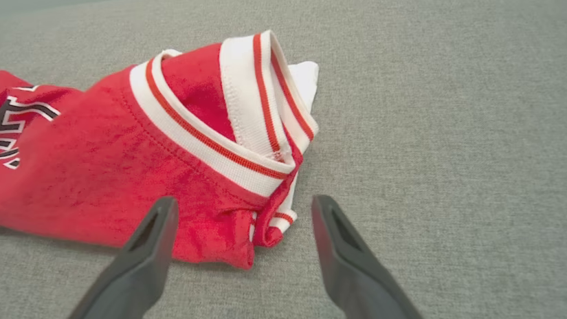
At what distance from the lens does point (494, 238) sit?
17.7 centimetres

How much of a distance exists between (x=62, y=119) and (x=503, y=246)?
0.743 feet

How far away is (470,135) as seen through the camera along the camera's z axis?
21.5cm

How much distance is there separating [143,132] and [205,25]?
0.621 ft

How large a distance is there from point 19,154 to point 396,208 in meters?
0.21

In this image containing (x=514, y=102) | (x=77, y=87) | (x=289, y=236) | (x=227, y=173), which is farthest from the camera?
(x=77, y=87)

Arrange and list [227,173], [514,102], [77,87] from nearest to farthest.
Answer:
[227,173], [514,102], [77,87]

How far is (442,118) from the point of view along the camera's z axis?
22.3 cm

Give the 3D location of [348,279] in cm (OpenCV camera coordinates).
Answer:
(1.5, 2.8, 8.2)

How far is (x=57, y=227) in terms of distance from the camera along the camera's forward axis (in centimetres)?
16.2

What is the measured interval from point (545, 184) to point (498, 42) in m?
0.12

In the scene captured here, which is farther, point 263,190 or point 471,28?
point 471,28

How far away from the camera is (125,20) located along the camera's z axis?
33.6 cm

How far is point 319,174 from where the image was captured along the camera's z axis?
20.0cm

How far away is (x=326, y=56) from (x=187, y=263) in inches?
7.17

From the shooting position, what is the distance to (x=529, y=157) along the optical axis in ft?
0.67

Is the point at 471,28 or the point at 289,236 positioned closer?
the point at 289,236

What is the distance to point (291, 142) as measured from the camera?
0.17 metres

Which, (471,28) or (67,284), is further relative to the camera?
(471,28)

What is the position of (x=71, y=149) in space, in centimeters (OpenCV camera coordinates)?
(-10.6, -0.5, 15.7)

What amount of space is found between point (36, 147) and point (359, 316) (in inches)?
6.90

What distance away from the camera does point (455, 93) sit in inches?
9.31

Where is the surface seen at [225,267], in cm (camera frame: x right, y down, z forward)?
(-3.0, 5.6, 16.9)
